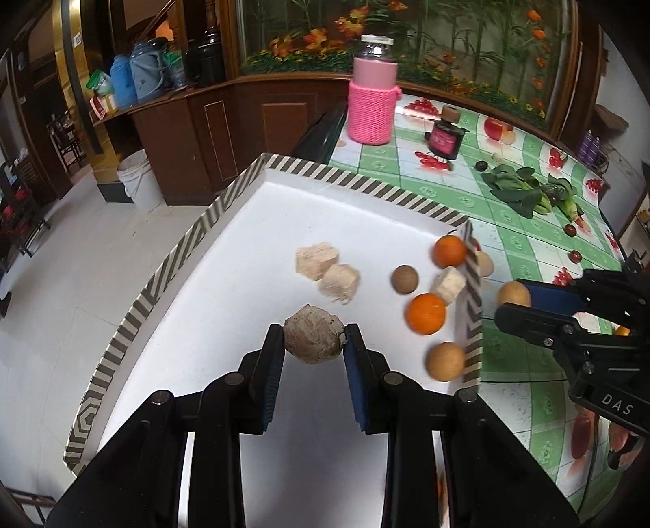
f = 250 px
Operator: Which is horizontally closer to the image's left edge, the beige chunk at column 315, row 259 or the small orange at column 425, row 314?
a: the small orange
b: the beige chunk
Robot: b
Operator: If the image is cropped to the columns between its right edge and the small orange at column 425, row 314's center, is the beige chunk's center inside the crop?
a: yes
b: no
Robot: b
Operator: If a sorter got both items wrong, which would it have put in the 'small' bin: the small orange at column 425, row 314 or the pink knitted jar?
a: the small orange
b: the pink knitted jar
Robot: b
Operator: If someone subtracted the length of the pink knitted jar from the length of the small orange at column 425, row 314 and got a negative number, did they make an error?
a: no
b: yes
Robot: a
